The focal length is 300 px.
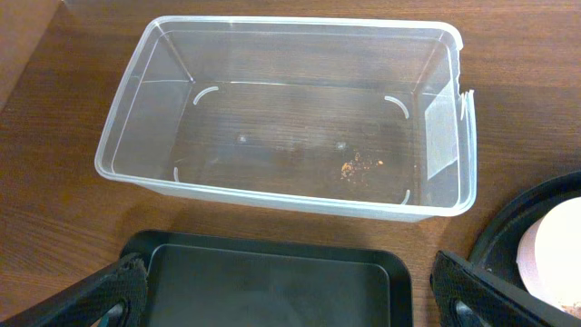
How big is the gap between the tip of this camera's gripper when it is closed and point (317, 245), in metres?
0.206

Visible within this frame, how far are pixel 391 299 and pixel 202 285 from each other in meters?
0.187

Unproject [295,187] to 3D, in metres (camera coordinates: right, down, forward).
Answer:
(0.004, 0.026, 0.331)

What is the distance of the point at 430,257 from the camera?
0.957ft

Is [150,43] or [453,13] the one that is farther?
[453,13]

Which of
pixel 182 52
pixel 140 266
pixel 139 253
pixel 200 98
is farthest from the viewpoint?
pixel 200 98

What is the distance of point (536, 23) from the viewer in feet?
1.267

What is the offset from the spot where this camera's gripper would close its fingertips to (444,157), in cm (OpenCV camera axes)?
(13.9, -4.0, 17.0)

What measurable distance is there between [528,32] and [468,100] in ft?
0.820

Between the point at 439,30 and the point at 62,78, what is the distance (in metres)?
0.499

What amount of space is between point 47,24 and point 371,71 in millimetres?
520

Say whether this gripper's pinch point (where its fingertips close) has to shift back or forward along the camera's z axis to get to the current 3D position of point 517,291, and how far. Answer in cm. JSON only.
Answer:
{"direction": "back", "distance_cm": 2.6}

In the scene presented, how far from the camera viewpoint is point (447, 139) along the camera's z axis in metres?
0.263

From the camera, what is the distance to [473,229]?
0.298m

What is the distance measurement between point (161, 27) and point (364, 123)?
0.249m

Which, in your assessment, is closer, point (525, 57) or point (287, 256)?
point (287, 256)

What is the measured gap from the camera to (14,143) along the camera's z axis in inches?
15.37

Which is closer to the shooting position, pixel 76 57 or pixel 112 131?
pixel 112 131

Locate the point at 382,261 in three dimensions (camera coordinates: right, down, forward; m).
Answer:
(0.087, 0.093, 0.283)

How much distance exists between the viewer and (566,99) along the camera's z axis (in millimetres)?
342

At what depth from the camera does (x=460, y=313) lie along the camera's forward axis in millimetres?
81

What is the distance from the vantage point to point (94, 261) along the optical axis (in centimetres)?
32.1

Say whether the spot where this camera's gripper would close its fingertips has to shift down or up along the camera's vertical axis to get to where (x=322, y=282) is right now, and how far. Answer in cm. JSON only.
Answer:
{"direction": "down", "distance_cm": 8.3}

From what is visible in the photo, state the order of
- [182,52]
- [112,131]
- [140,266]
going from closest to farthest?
[140,266], [112,131], [182,52]

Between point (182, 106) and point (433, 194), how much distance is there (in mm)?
311

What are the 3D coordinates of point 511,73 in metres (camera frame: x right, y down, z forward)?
(0.273, -0.113, 0.362)

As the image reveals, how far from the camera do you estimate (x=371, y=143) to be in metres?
0.342
